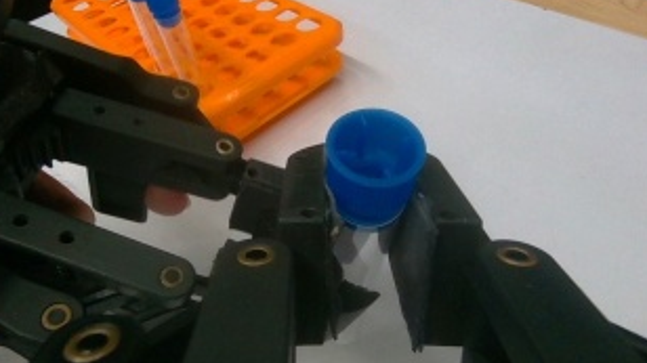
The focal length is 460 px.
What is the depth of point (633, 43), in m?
0.321
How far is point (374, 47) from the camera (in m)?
0.360
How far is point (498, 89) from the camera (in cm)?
30.7
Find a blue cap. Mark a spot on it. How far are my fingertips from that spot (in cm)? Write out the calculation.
Where the fingertips would meet: pixel (350, 196), depth: about 11.2 cm
Blue cap: pixel (374, 166), depth: about 9.5 cm
Ahead = object depth - fingertip depth = 9.5 - 11.2 = -1.7 cm
Right of the fingertips: about 0.4 cm
Down from the fingertips: about -0.7 cm
Total distance = sqrt(ahead^2 + right^2 + down^2) = sqrt((-1.7)^2 + 0.4^2 + (-0.7)^2) = 1.9 cm
